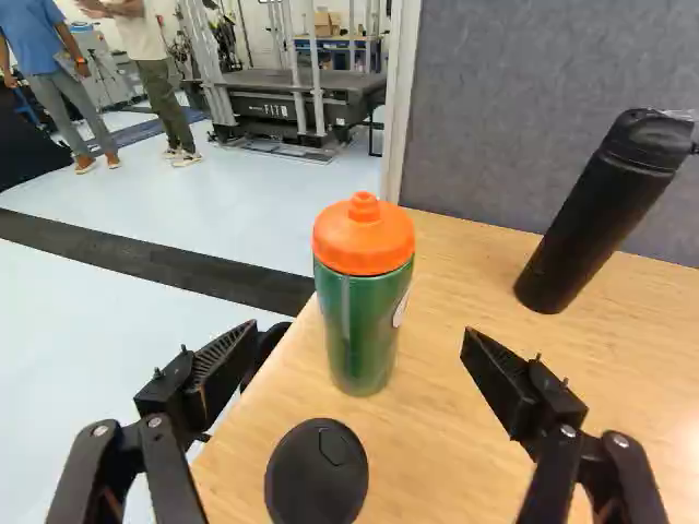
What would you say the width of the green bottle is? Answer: about 63mm
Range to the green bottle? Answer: about 154mm
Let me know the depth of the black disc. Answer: about 226mm
